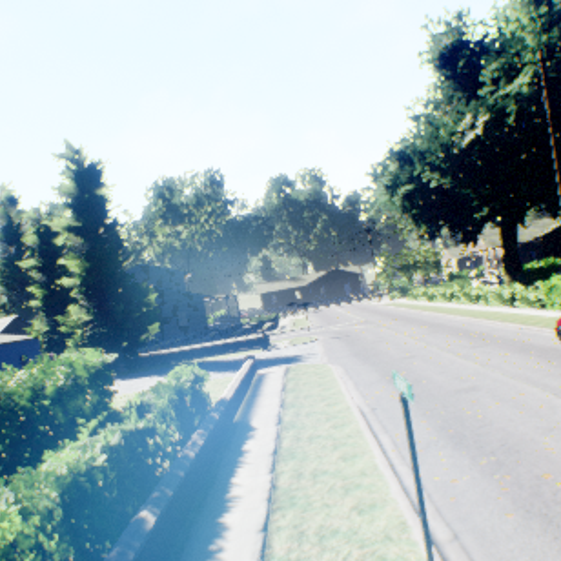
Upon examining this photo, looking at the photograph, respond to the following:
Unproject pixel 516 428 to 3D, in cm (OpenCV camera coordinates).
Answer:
(461, 300, 1183)

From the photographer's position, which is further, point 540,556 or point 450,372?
point 450,372

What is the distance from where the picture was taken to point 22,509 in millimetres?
6169

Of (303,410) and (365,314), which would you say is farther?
(365,314)

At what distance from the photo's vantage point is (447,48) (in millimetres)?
48286

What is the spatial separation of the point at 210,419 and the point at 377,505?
222 inches

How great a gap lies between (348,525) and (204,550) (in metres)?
2.03

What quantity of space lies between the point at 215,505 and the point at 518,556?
15.6 ft

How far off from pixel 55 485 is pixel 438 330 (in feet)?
94.5

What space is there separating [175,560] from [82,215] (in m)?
34.9

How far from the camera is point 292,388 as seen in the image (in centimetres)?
2032

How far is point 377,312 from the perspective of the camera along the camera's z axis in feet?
196

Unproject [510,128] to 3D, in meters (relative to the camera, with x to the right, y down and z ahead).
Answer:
(15.78, -10.30, 43.56)

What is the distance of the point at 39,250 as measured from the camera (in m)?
57.0

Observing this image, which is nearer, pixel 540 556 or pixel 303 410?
pixel 540 556

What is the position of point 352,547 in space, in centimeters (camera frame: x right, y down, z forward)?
(90, 341, 726)

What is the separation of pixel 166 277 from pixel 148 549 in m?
66.2

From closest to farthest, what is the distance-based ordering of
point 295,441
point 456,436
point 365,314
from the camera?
1. point 456,436
2. point 295,441
3. point 365,314

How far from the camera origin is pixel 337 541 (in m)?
7.47

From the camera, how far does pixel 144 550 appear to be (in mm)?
6749

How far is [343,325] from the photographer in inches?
1949

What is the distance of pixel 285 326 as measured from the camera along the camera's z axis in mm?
60199

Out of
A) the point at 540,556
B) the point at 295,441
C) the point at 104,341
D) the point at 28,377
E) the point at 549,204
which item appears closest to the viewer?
the point at 540,556
